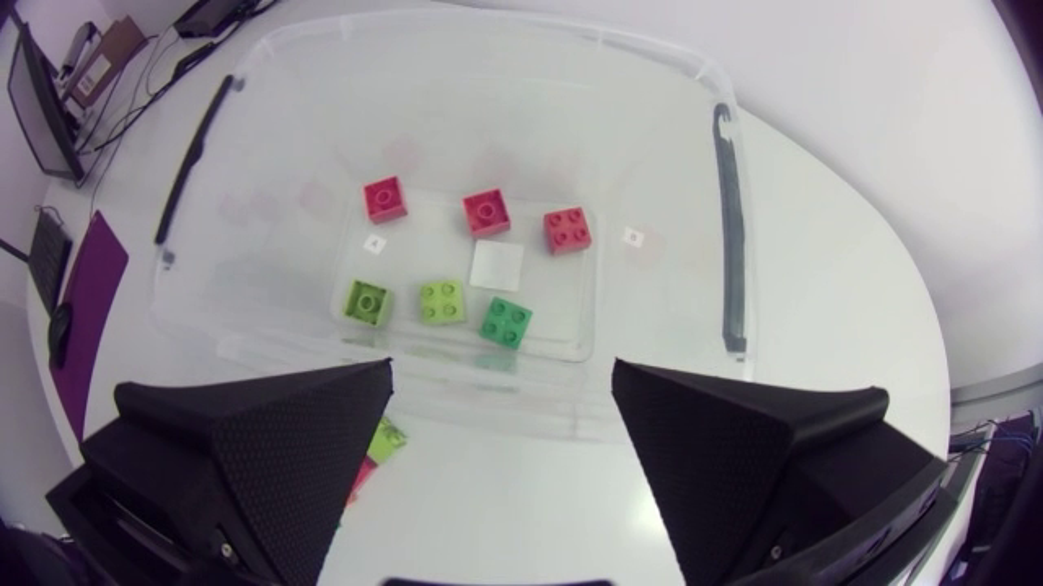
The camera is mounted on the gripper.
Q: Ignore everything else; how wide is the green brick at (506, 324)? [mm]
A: about 31 millimetres
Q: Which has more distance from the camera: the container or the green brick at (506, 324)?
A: the green brick
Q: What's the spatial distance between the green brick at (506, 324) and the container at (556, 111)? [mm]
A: about 157 millimetres
